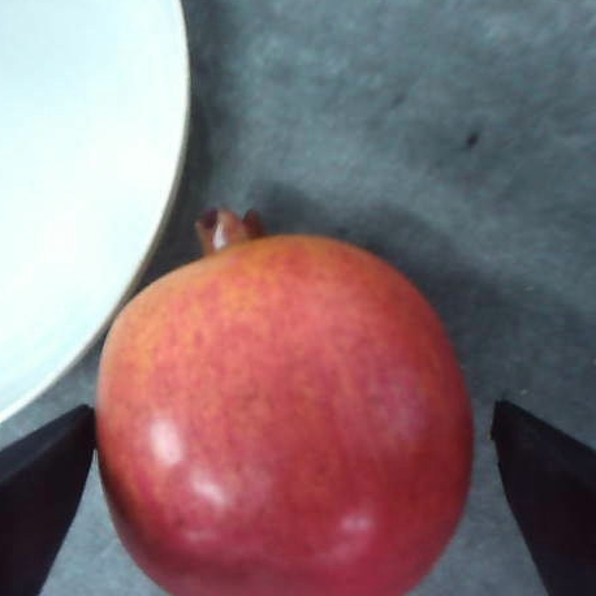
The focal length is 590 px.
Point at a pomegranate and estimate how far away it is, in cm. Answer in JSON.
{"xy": [285, 414], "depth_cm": 9.2}
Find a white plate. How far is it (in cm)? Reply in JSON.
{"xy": [30, 89], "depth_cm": 19.1}
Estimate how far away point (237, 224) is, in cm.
12.7
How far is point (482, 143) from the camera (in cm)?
16.1
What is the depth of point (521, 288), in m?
0.15
